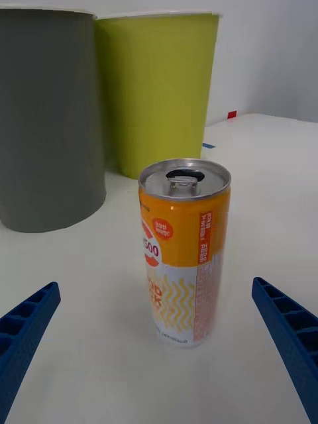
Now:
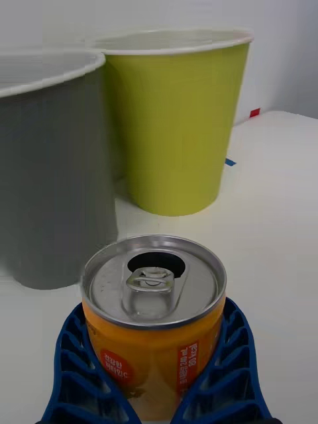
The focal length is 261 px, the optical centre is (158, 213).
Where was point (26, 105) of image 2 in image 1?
[31, 23]
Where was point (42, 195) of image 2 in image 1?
[39, 119]
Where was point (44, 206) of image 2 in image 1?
[40, 132]
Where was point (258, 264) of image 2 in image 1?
[235, 209]
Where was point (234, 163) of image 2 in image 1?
[213, 146]
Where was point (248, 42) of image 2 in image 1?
[217, 15]
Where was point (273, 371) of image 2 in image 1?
[249, 275]
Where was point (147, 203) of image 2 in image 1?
[133, 170]
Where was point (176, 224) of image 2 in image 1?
hidden
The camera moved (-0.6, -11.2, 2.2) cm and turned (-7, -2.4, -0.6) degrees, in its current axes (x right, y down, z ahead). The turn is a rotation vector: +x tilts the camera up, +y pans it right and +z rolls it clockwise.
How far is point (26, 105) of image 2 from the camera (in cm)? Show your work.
In image 1: (31, 23)
Lens distortion: small
With the camera's turn undone = (31, 23) rotated by (7, 2.4, 0.6) degrees = (34, -28)
Shift in y = -28 - 105 = -133 px
Pixels from centre = -28 - 213 = -241 px
Depth = (focal length * move down - pixels from centre * move ahead) / shift = (261 * (-11.2) - (-241) * 2.2) / (-133) = (-2923.2 - (-530.2)) / (-133) = -2393 / (-133) = 18.0 cm
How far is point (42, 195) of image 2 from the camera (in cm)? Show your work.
In image 1: (39, 119)
Lens distortion: small
With the camera's turn undone = (39, 119) rotated by (7, 2.4, 0.6) degrees = (47, 82)
Shift in y = 82 - 195 = -113 px
Pixels from centre = 82 - 213 = -131 px
Depth = (focal length * move down - pixels from centre * move ahead) / shift = (261 * (-11.2) - (-131) * 2.2) / (-113) = (-2923.2 - (-288.2)) / (-113) = -2635 / (-113) = 23.3 cm
